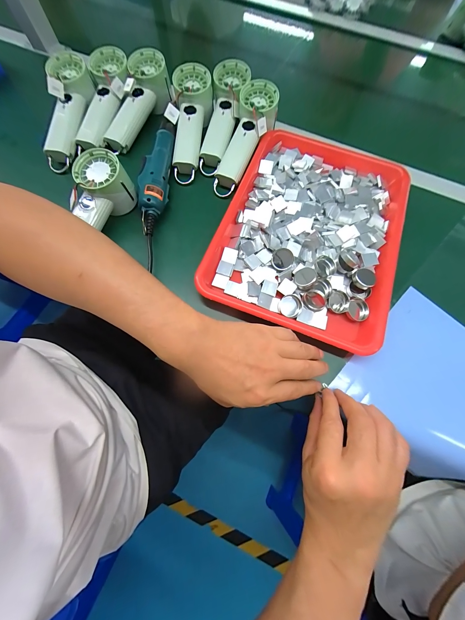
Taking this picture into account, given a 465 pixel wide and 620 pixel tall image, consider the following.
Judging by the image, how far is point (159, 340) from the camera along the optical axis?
213 millimetres

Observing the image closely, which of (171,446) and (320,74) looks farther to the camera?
(320,74)

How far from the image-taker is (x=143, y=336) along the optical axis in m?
0.213

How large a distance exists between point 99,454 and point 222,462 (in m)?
0.817

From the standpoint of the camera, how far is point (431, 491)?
14.05 inches

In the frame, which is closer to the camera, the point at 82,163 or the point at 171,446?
the point at 82,163

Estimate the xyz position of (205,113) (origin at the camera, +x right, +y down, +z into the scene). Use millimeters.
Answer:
(-47, -340, 380)

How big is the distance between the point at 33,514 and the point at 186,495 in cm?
90.2

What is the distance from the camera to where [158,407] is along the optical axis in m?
0.399

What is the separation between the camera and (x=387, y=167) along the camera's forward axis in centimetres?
36.1

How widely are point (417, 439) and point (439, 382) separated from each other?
0.080 m

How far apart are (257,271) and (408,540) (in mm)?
462

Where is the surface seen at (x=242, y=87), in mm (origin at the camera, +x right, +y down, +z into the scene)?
(17, -355, 352)

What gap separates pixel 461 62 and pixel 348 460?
920mm

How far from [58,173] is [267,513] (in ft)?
3.914

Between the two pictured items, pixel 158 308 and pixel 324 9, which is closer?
pixel 158 308

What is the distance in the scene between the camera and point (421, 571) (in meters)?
0.309

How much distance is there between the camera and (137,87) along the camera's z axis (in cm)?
37.5

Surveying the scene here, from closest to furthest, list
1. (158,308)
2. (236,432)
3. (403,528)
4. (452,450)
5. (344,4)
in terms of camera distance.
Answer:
(158,308)
(452,450)
(403,528)
(344,4)
(236,432)

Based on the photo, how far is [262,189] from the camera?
34.6 cm

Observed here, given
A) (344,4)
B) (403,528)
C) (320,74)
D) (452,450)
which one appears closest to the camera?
(452,450)

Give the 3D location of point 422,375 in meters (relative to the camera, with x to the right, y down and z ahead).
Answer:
(0.263, 0.090, 0.305)

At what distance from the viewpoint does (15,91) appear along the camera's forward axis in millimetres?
427
